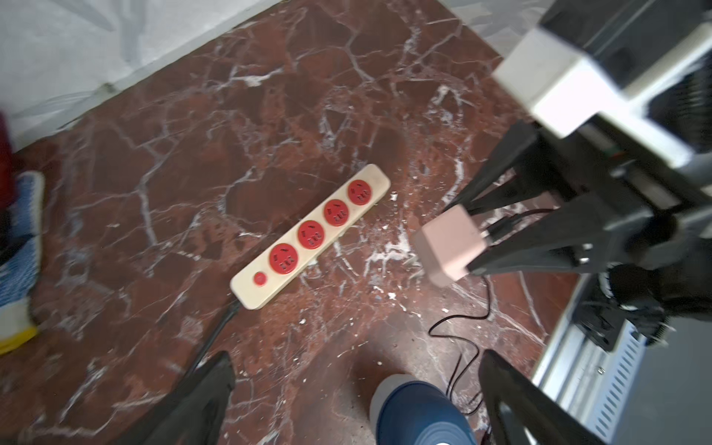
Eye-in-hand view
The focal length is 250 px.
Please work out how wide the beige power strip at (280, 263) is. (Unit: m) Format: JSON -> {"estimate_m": 0.048}
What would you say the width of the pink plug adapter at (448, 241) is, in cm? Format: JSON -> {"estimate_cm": 4.6}
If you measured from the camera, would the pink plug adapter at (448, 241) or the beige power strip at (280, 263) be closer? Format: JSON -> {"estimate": "pink plug adapter"}
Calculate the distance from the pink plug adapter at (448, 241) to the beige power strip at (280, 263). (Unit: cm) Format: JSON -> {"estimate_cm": 21.3}
